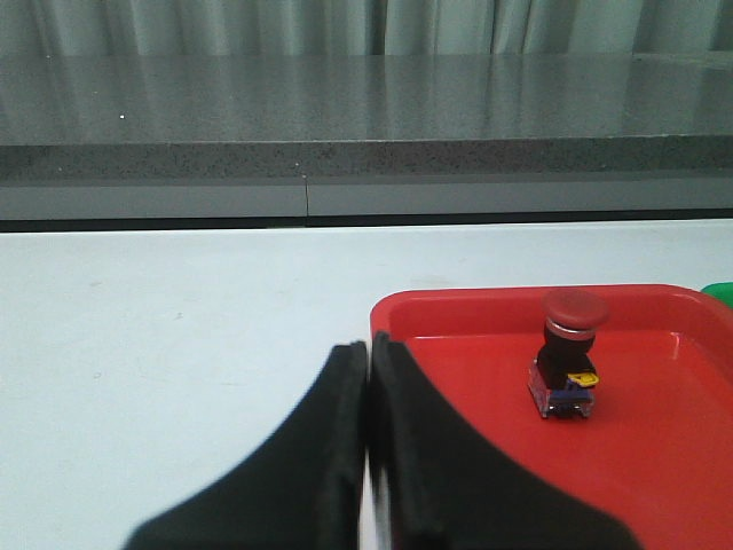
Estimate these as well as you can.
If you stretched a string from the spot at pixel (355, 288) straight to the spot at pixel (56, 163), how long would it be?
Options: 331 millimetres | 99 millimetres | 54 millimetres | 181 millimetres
331 millimetres
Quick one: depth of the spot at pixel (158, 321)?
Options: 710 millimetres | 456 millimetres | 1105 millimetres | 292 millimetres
456 millimetres
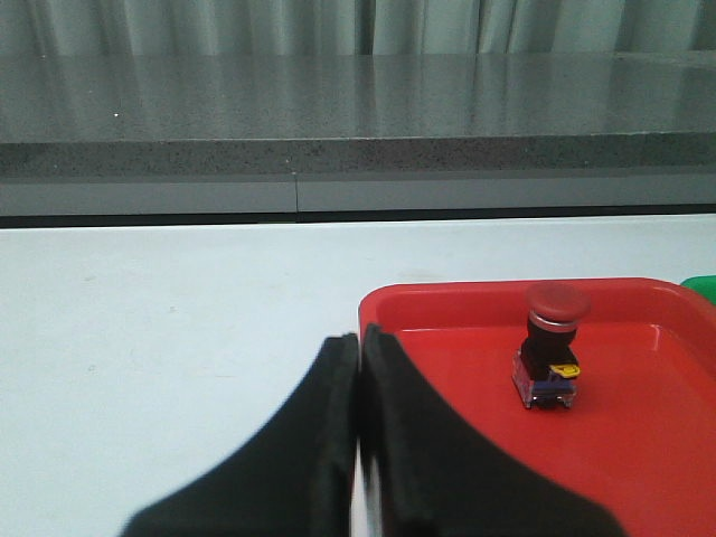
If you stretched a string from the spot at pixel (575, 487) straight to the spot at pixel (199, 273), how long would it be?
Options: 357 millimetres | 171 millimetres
357 millimetres
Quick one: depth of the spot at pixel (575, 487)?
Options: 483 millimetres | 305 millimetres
305 millimetres
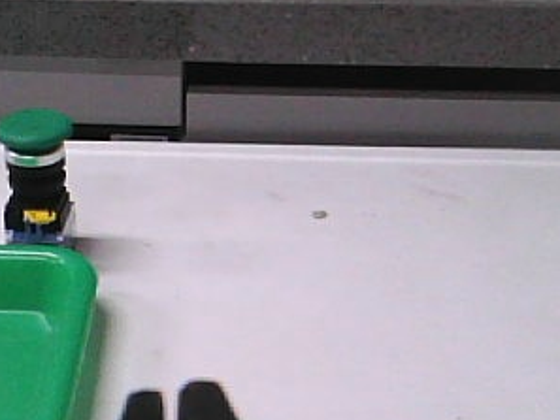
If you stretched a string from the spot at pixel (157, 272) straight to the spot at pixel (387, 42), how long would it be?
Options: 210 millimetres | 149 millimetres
210 millimetres
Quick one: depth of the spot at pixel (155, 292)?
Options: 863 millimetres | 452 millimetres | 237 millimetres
452 millimetres
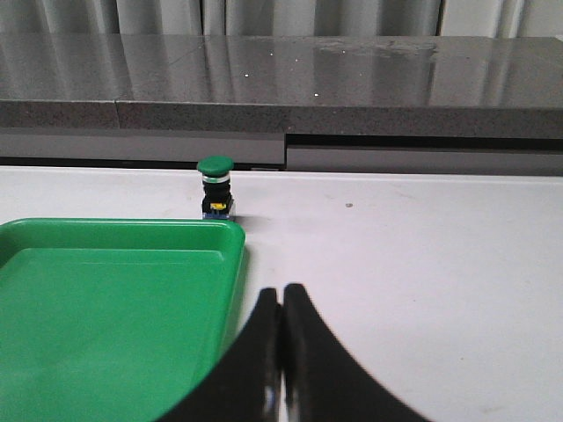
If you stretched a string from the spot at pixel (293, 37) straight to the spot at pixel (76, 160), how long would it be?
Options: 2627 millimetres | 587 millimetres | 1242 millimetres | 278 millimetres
587 millimetres
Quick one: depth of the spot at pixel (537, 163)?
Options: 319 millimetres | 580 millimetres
580 millimetres
